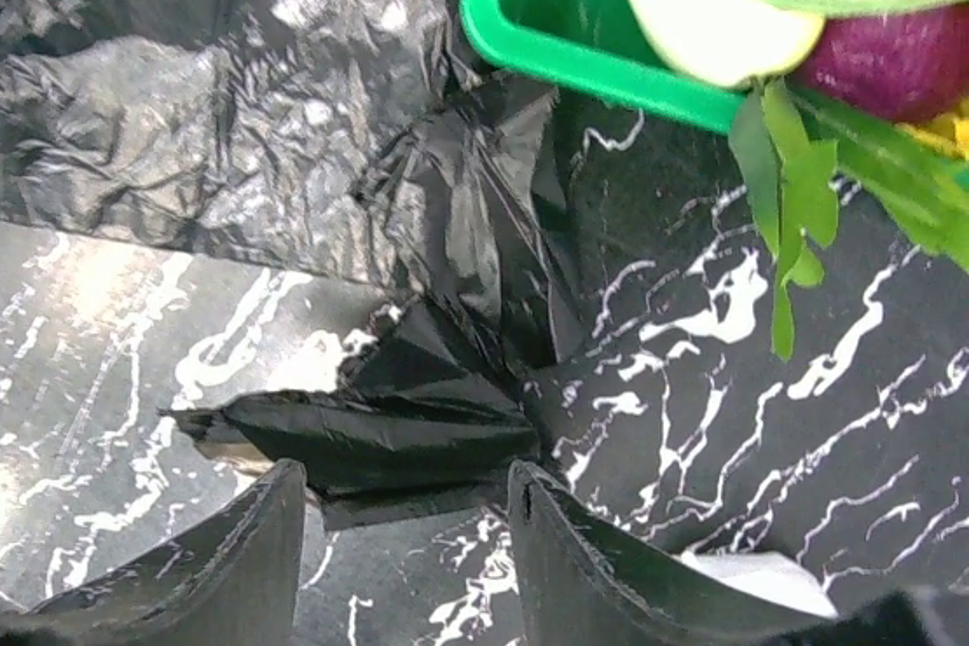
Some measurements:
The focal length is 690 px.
How much does the wrist need to advance for the fingertips to be even with the green tray at (575, 2)? (in centimetres) A rough figure will do.
Roughly 20 centimeters.
Checking alignment with the green tray at (575, 2): does the arm go left or right?
Right, judging by the image.
